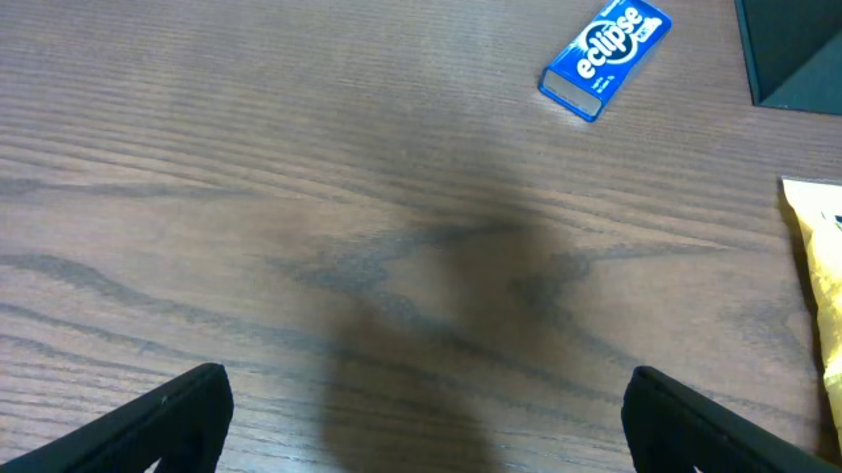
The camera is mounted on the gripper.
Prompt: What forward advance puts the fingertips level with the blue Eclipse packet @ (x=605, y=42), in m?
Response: roughly 0.188m

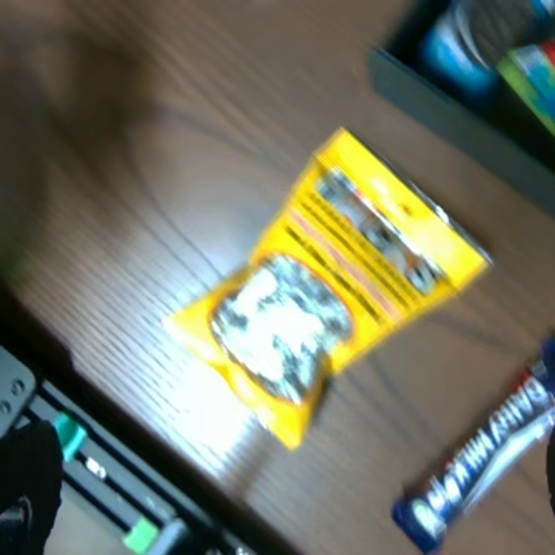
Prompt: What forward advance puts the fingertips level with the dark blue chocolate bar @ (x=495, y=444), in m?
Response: roughly 0.148m

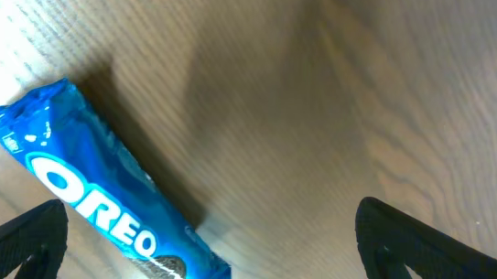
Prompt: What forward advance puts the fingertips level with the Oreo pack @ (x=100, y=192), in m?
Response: roughly 0.051m

